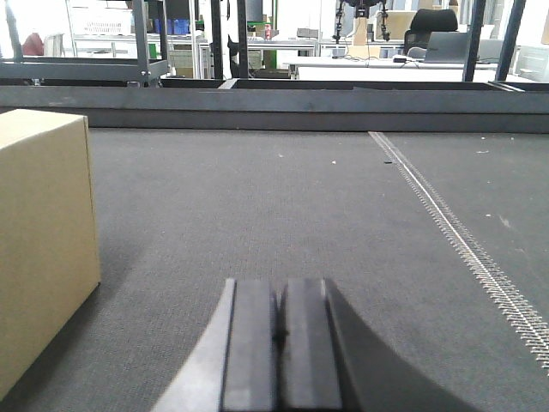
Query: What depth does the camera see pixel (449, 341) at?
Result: 0.320 meters
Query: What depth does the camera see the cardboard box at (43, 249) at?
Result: 0.290 meters
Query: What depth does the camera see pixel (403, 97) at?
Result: 0.893 meters
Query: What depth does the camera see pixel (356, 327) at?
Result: 0.090 meters
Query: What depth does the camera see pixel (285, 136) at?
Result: 0.877 meters
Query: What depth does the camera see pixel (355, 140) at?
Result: 0.846 meters
